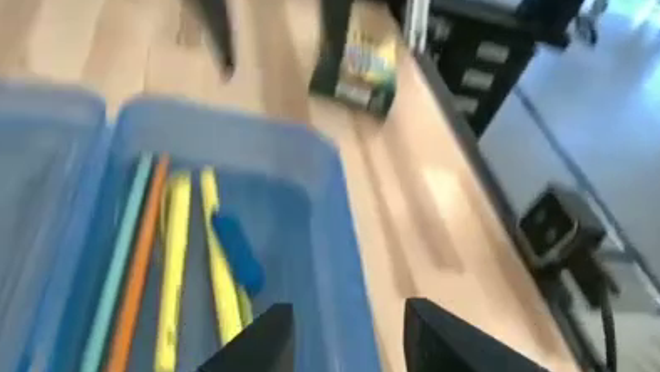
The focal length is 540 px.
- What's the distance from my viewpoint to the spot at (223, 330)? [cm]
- Somewhere near 26.4 cm.
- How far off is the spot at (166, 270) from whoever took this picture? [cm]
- It's roughly 28.2 cm from the lens.
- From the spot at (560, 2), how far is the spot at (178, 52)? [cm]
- About 55.1 cm.
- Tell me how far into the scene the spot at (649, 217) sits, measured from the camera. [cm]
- Close to 247.2 cm.
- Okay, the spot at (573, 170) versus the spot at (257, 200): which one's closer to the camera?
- Going with the spot at (257, 200).
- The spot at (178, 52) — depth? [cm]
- Roughly 46.4 cm from the viewpoint.
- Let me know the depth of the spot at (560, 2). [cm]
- 77.0 cm.
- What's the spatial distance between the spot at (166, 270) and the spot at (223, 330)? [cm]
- Looks like 4.7 cm.
